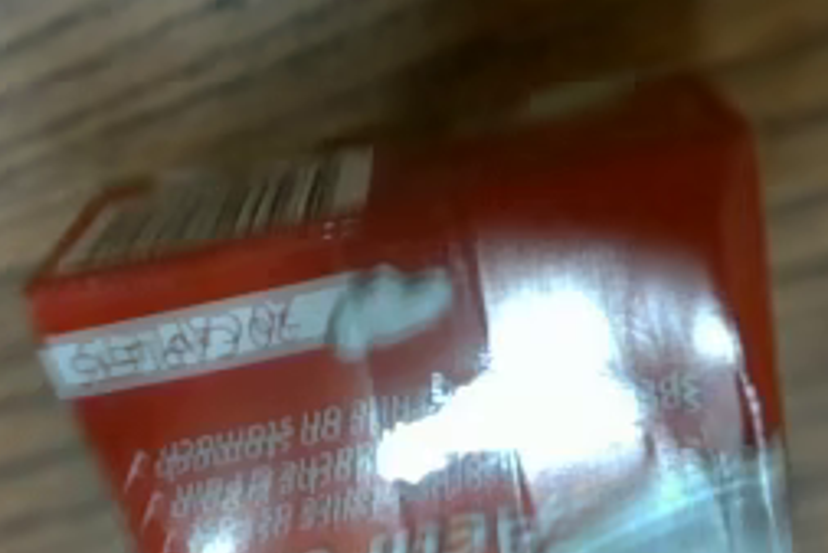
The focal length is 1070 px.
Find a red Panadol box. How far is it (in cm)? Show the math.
Location: (407, 355)
Edge pixels: (126, 516), (779, 436)
Apparent size = √((779 - 126)² + (516 - 436)²) = 658 px
Physical size ≈ 6.6 cm
Depth = focal length · physical size / apparent size = 1070 · 6.6 / 658 = 10.7 cm
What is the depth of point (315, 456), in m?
0.105
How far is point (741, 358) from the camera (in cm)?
10.0
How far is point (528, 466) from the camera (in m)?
0.105
